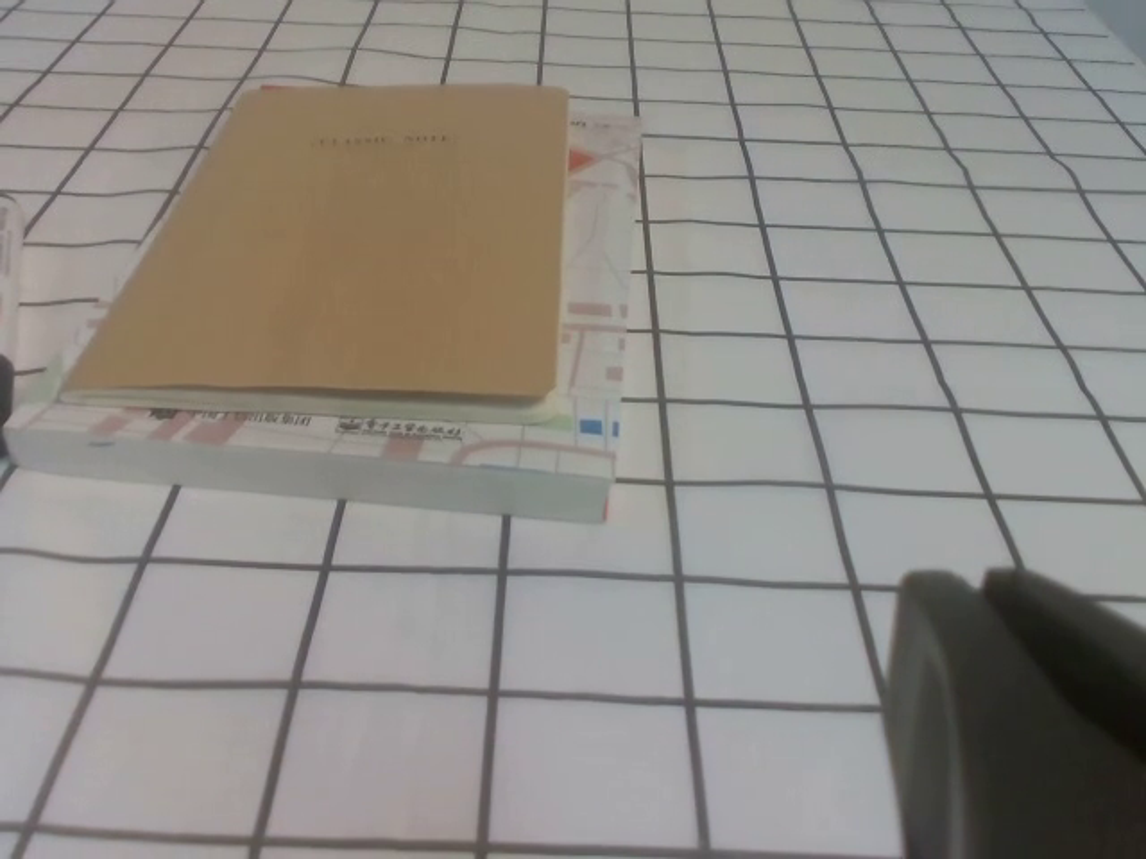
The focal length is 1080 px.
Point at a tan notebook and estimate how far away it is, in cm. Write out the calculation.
Location: (360, 246)
Endpoints: (157, 239), (561, 255)
Apparent size = sqrt((561 - 157)**2 + (255 - 239)**2) = 404 px
Physical size ~ 13.8 cm
Depth = focal length * physical size / apparent size = 1080 * 13.8 / 404 = 36.9 cm
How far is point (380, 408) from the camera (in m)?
0.311
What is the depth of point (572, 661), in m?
0.269
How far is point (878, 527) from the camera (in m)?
0.310
